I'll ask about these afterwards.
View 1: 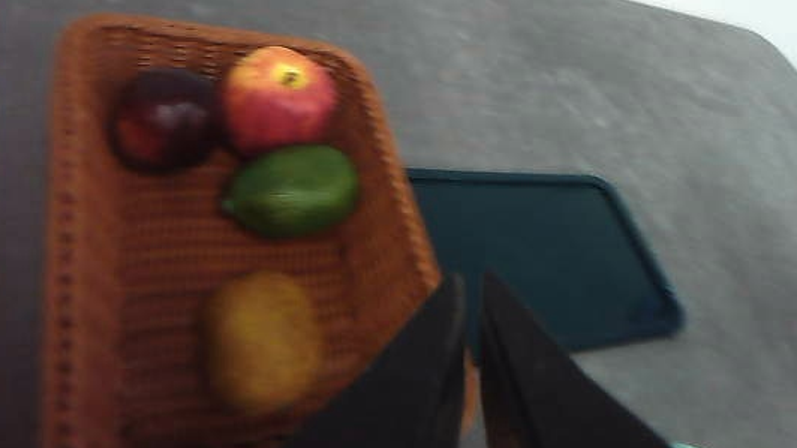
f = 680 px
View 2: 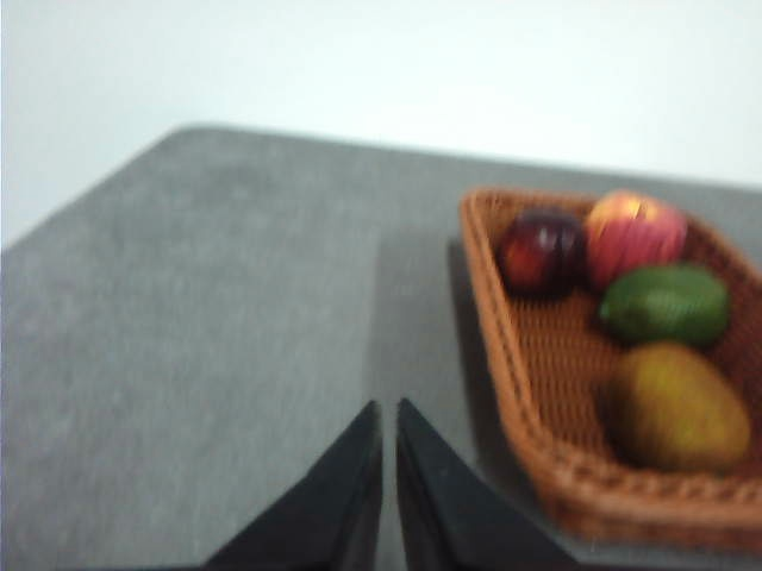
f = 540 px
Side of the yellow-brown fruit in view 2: right.
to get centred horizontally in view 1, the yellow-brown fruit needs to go right.
